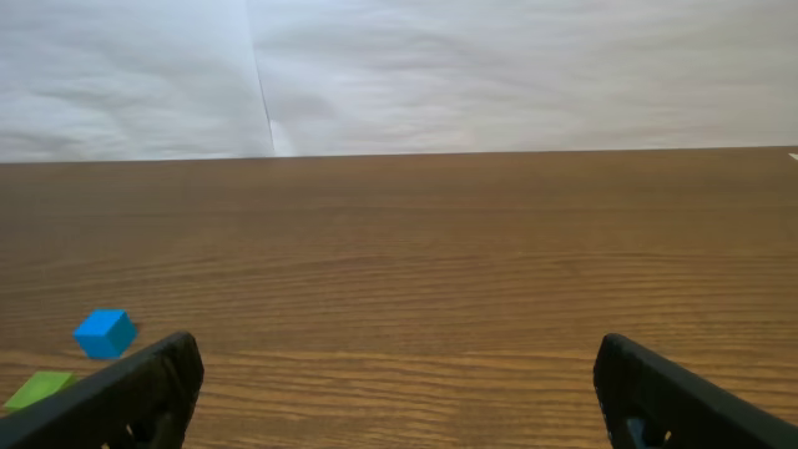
**Question:** Distance between end-effector fingertips and the green cube at [38, 388]? Answer in a sentence.
**Answer:** From the fingertips, the distance to the green cube at [38, 388] comes to 29.2 cm.

**Question:** How far apart sideways are the gripper tips and the blue cube at [104, 332], and in what direction? Answer in a sentence.
**Answer:** The arm's lateral step to align the jaws with the blue cube at [104, 332] is 22.5 cm to the left.

**Question:** how far away is the blue cube at [104, 332] from the camera in this shot
Tell me briefly.
**Answer:** The depth of the blue cube at [104, 332] is 30.7 cm.

